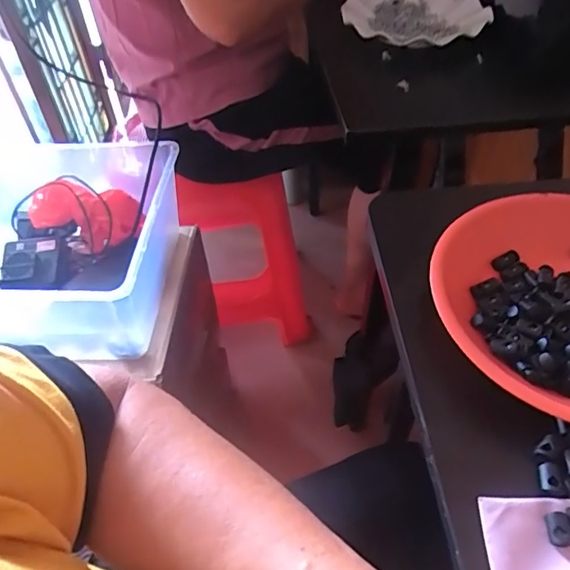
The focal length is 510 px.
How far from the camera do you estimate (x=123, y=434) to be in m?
0.27

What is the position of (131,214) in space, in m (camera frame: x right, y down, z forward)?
(-0.233, -0.106, 0.773)

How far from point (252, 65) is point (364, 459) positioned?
579 millimetres

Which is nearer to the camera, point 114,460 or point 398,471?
point 114,460

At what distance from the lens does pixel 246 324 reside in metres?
1.15

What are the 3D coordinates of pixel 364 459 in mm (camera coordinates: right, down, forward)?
(85, 185, 540)

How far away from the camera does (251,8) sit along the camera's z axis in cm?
65.7

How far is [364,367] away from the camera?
0.86 m

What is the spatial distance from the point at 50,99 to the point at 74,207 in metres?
0.73

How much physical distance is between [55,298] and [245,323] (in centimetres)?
64.1

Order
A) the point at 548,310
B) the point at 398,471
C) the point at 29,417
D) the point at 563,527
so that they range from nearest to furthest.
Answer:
the point at 29,417 → the point at 563,527 → the point at 548,310 → the point at 398,471

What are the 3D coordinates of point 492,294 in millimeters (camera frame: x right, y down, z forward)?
(143, 6, 347)

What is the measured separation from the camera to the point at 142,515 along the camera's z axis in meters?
0.25

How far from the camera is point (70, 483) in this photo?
0.24m

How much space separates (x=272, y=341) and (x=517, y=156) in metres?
0.64

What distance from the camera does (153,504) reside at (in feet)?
0.82

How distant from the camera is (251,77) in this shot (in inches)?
30.27

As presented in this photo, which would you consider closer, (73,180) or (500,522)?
(500,522)

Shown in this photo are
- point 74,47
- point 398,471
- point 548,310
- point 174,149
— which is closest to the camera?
point 548,310

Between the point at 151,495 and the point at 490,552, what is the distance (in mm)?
167

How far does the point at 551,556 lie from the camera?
243mm

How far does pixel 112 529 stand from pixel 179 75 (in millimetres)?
653

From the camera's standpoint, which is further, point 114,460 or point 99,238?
point 99,238
